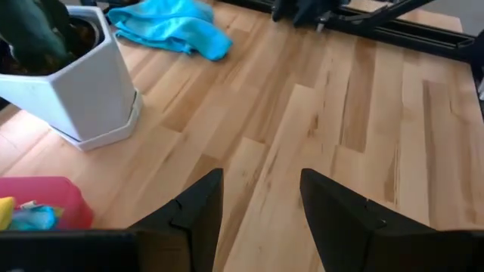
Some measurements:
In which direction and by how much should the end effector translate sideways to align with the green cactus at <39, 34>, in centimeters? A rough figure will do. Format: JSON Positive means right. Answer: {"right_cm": -21}
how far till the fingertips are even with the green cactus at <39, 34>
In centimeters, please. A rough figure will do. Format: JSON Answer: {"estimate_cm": 16}
